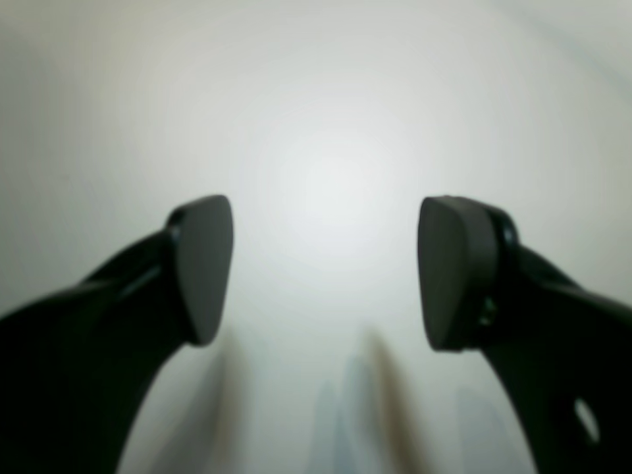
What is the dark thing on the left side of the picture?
It is one of the gripper's fingers, with a dark grey pad at its tip.
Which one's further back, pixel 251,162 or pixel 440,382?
pixel 251,162
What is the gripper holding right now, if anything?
Nothing
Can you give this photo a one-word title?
Emptiness
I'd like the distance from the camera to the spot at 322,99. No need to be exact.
23 cm
